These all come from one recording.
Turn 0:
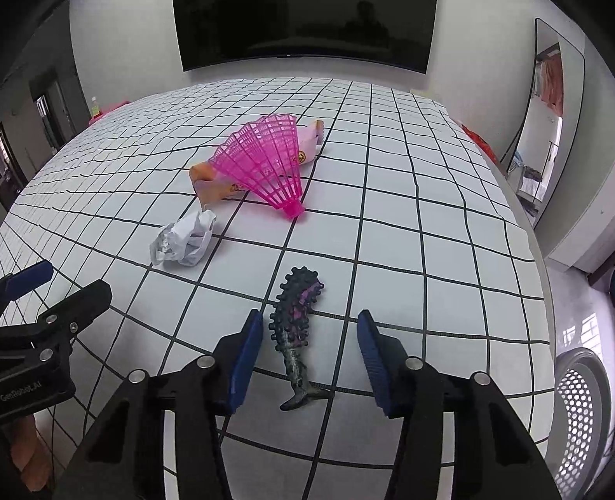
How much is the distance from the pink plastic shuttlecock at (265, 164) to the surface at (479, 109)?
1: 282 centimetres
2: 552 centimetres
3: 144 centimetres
3
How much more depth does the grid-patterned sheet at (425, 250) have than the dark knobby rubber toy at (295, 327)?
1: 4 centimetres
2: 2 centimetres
1
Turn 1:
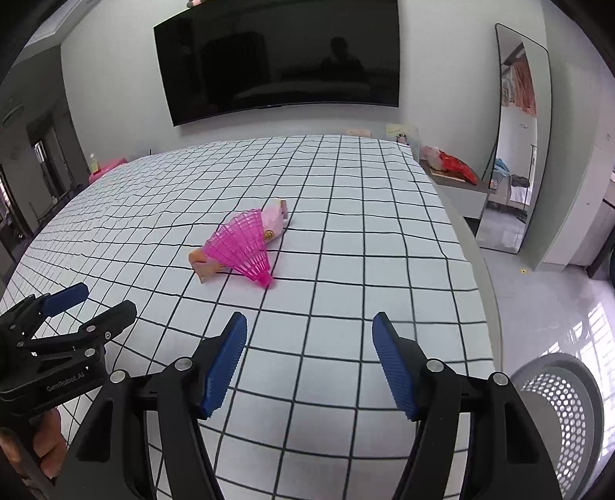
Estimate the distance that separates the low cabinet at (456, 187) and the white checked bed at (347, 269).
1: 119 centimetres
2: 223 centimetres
1
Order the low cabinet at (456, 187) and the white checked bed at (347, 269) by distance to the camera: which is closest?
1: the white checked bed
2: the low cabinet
1
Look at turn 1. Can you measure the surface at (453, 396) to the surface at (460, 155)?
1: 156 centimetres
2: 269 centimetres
1
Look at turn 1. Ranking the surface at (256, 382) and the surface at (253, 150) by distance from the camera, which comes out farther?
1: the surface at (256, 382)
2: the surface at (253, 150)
2
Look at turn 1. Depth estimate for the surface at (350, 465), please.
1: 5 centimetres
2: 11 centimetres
2
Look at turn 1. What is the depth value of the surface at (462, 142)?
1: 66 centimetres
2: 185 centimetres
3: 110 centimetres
3
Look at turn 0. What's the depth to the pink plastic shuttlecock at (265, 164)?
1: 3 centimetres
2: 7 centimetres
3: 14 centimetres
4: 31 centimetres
3
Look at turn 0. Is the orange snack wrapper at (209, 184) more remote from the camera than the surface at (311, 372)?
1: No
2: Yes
2
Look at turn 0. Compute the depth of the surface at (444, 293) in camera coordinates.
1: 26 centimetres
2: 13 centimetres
2
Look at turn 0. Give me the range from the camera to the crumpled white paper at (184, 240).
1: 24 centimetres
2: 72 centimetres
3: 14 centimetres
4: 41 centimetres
3
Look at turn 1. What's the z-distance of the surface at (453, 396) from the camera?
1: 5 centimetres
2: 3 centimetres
1
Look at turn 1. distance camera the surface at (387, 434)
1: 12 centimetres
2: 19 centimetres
1
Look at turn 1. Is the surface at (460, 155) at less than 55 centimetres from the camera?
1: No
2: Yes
1
